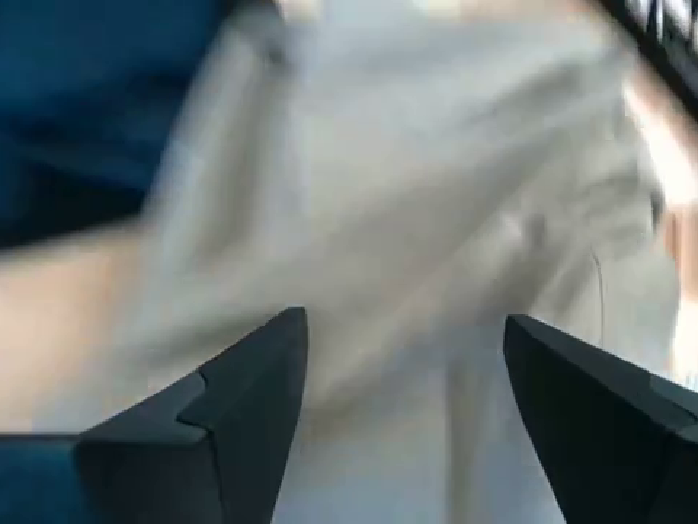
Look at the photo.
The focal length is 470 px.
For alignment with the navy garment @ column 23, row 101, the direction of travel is left.
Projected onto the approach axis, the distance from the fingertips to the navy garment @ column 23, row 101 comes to 4 centimeters.
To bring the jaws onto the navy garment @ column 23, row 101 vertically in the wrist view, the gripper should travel 5 centimeters up.
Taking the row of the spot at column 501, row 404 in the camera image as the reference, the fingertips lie above it.
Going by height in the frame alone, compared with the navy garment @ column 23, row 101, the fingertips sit lower.
